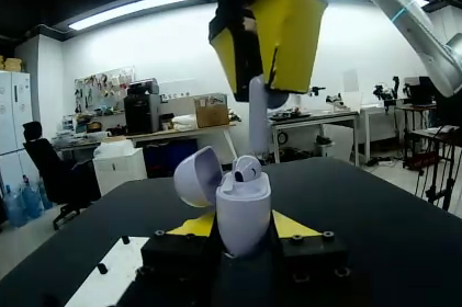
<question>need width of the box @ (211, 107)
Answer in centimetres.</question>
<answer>approximately 34 centimetres</answer>
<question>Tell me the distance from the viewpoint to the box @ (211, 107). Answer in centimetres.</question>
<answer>approximately 246 centimetres</answer>
